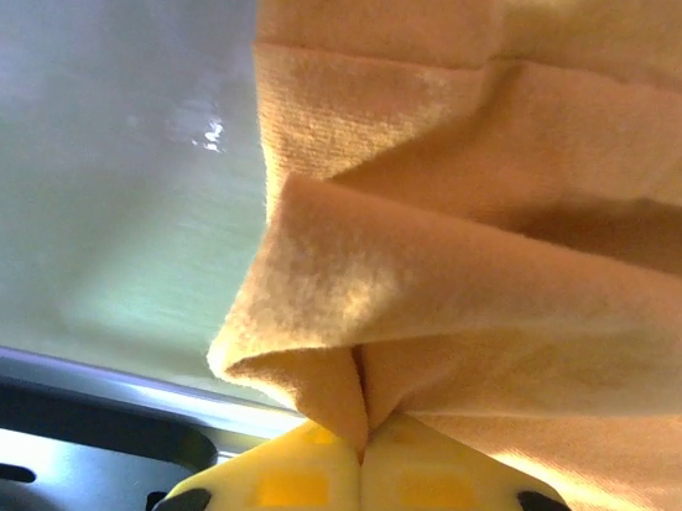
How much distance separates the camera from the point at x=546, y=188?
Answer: The camera is 3.0 inches from the point at x=546, y=188.
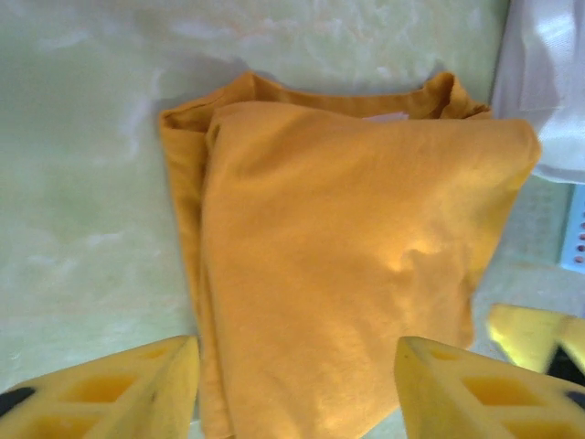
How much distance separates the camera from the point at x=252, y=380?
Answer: The camera is 7.1 inches from the point at x=252, y=380.
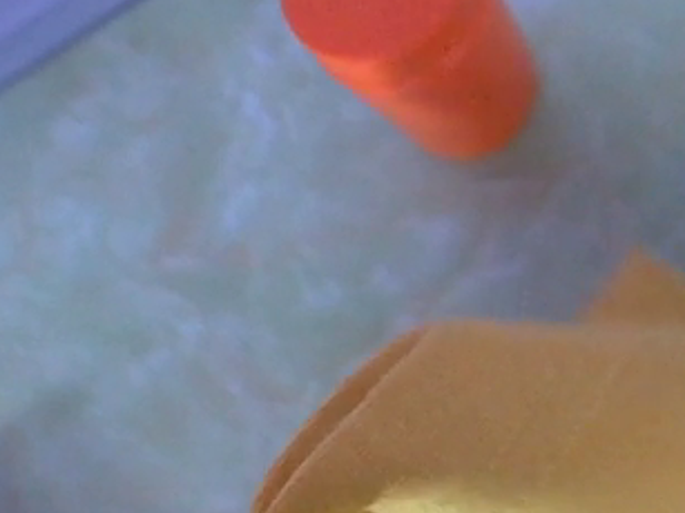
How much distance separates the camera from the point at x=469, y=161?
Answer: The camera is 12.6 inches from the point at x=469, y=161.
